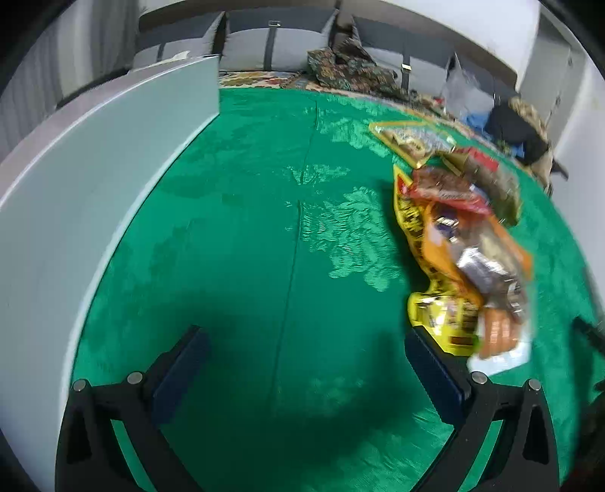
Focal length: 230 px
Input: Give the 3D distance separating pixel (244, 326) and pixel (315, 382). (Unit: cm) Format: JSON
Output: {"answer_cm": 4.8}
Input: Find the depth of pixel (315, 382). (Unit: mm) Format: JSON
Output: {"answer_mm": 106}
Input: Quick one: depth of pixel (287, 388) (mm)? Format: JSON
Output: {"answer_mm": 104}
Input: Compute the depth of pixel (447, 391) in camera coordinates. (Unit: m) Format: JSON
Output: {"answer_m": 0.062}
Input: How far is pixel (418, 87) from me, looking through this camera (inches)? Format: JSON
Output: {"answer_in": 32.8}
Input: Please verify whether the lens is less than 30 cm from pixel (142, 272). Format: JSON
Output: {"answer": true}
